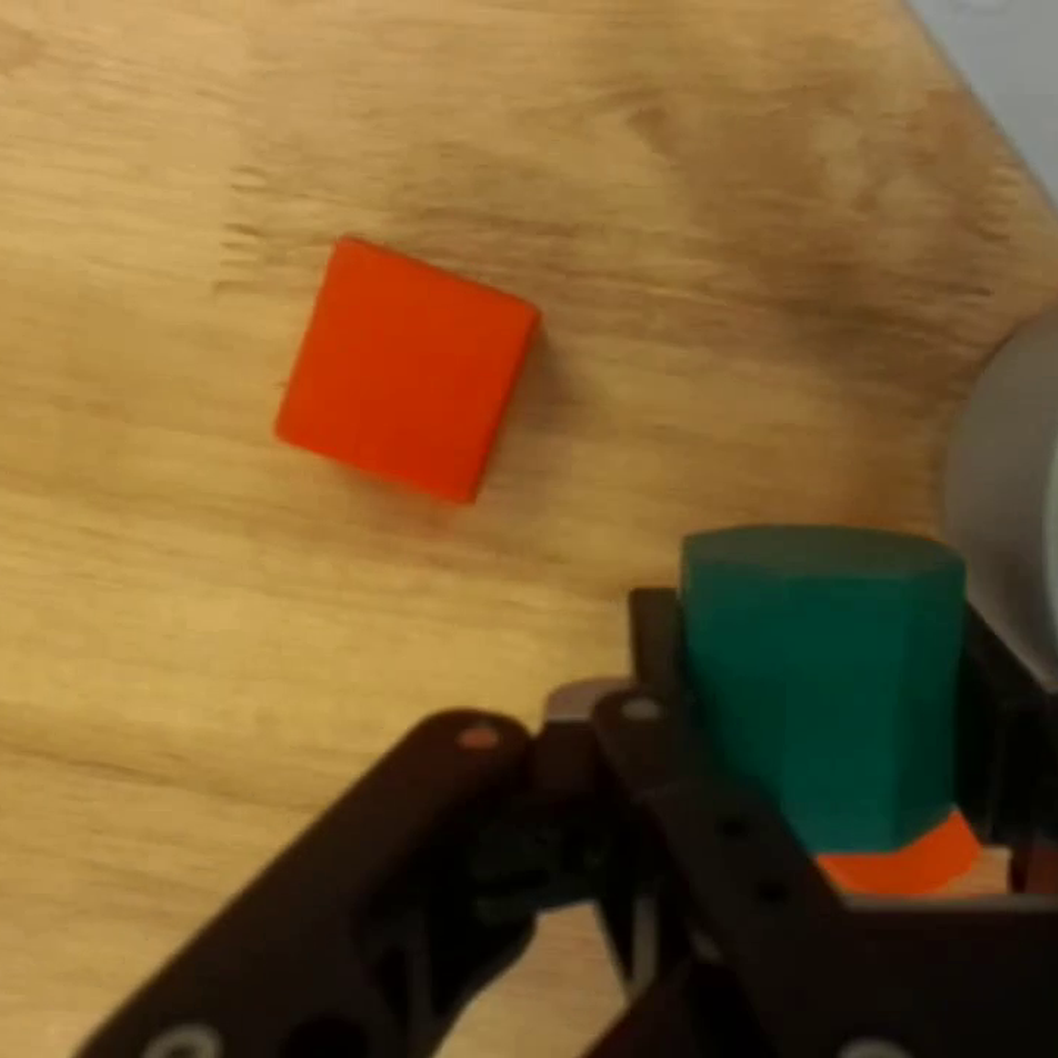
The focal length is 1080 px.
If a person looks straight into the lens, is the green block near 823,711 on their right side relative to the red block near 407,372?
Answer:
no
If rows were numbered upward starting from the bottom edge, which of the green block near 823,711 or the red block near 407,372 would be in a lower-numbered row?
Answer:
the green block
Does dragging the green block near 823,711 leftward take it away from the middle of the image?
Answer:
no
